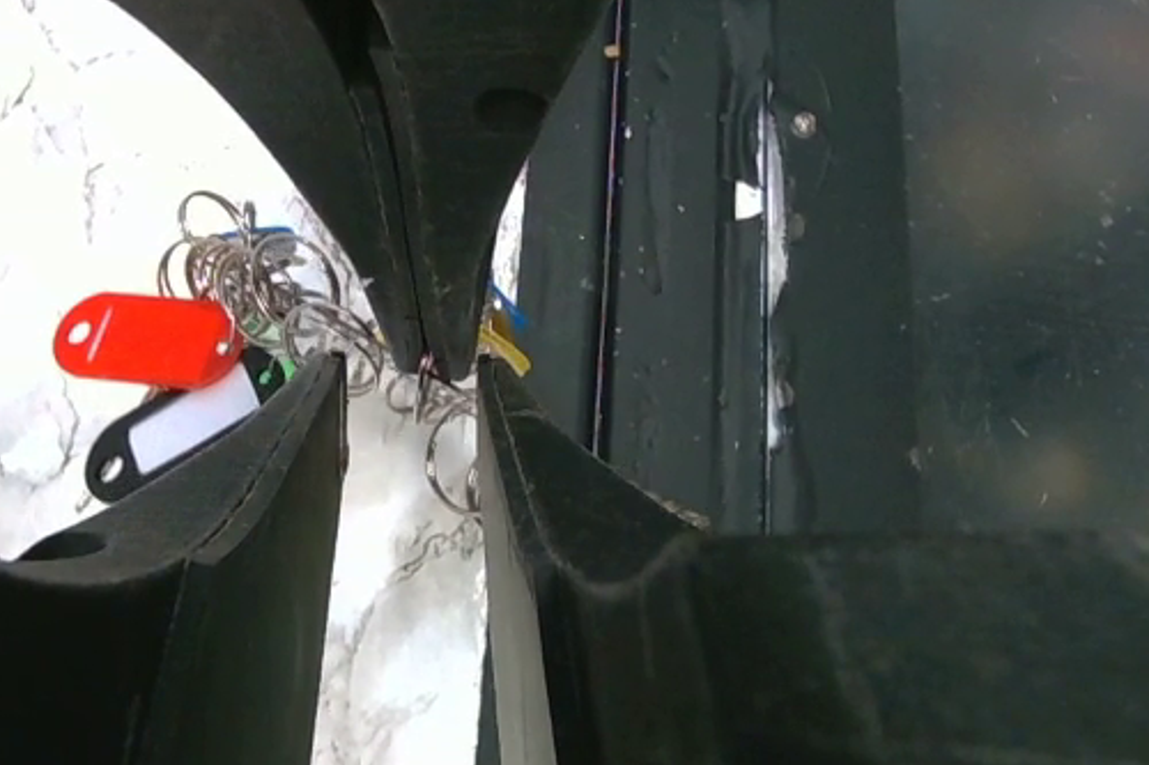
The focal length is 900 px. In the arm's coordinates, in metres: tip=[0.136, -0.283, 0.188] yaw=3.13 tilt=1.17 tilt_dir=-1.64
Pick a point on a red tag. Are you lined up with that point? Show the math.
Red tag: at (203, 343)
Going straight down, the gripper lands at: (406, 379)
Offset right in the image ≈ -0.041 m
Offset up in the image ≈ 0.017 m
Image right, in the arm's axes = (cos(yaw), sin(yaw)) = (cos(3.13), sin(3.13)) = (-1.000, 0.012)
Image up, in the arm's axes = (-sin(yaw), cos(yaw)) = (-0.012, -1.000)
Move = offset right × image right + offset up × image up = -0.041 × (-1.000, 0.012) + 0.017 × (-0.012, -1.000) = (0.041, -0.017) m
Target = tip + move = (0.136, -0.283) + (0.041, -0.017) = (0.177, -0.300) m
Distance to move = √(0.041² + (-0.017)²) = 0.044 m
Lined up (within 0.02 m)? 0.044 ≥ 0.02, so no
